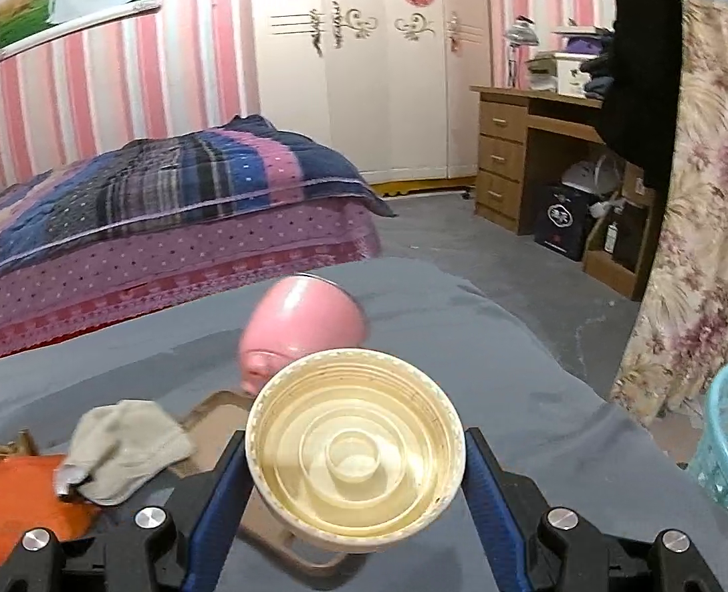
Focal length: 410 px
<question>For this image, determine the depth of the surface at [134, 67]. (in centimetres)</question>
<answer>213.3</answer>
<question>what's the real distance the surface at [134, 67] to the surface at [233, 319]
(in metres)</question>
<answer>2.769</answer>
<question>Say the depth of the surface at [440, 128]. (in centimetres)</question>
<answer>252.9</answer>
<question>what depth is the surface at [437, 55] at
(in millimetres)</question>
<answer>2300</answer>
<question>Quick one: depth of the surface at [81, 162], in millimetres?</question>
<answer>1893</answer>
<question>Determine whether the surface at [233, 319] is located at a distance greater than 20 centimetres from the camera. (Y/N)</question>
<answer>Y</answer>
